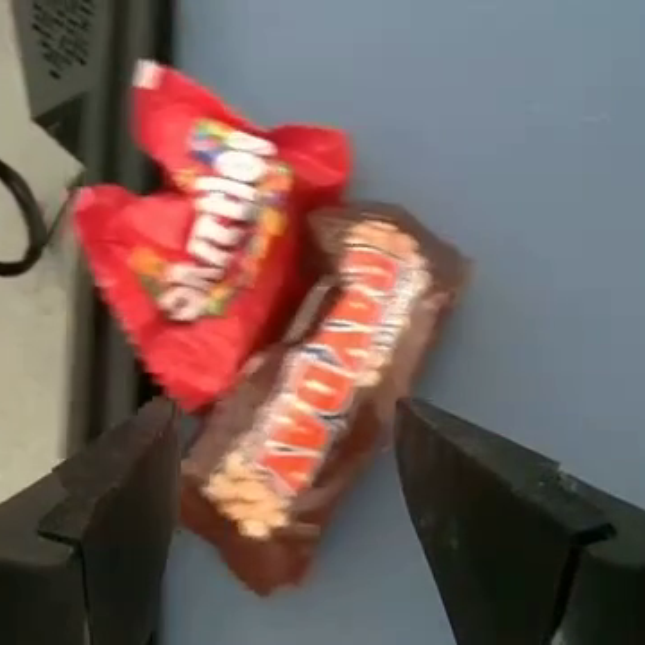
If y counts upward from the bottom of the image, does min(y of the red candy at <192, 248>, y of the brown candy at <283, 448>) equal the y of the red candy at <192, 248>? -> no
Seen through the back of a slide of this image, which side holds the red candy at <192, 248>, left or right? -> right
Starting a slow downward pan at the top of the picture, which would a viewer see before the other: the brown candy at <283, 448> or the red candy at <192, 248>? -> the red candy
